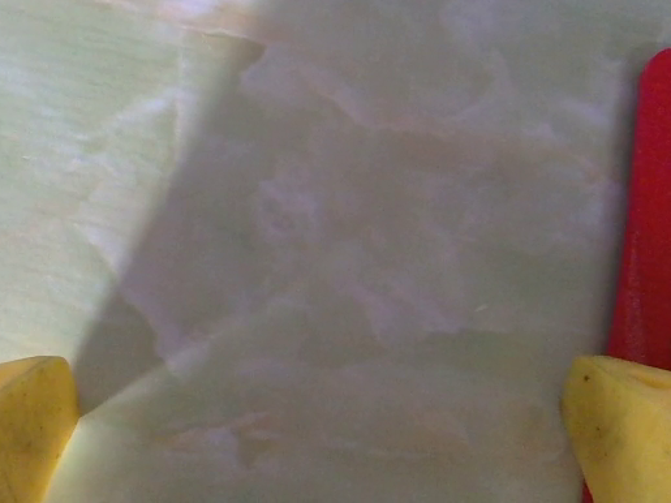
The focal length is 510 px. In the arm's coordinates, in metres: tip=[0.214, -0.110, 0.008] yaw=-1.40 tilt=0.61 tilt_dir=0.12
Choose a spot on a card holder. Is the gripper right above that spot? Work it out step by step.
Card holder: pixel (663, 205)
Where the gripper would land: (317, 349)
Gap right in the image ≈ 0.065 m
Gap up in the image ≈ 0.027 m
Image right, in the arm's axes = (cos(yaw), sin(yaw)) = (cos(-1.40), sin(-1.40)) = (0.170, -0.985)
Image up, in the arm's axes = (-sin(yaw), cos(yaw)) = (0.985, 0.170)
Move = gap right · image right + gap up · image up = 0.065 · (0.170, -0.985) + 0.027 · (0.985, 0.170) = (0.038, -0.059) m
Goal = tip + move = (0.214, -0.110) + (0.038, -0.059) = (0.252, -0.169) m
Distance to move = √(0.038² + (-0.059)²) = 0.070 m
Lined up (within 0.02 m)? 0.070 ≥ 0.02, so no
